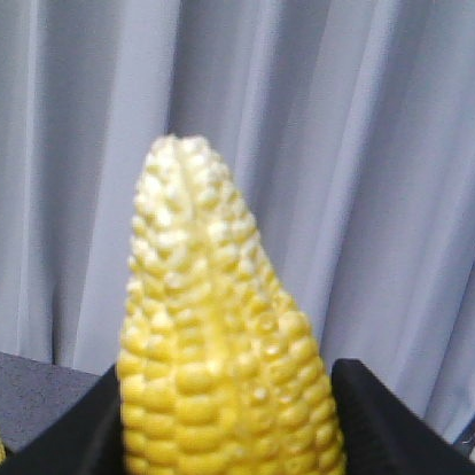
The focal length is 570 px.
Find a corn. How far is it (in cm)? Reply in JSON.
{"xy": [235, 456], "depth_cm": 8.1}
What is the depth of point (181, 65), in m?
0.667
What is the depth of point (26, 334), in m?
0.830
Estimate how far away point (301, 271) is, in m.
0.734
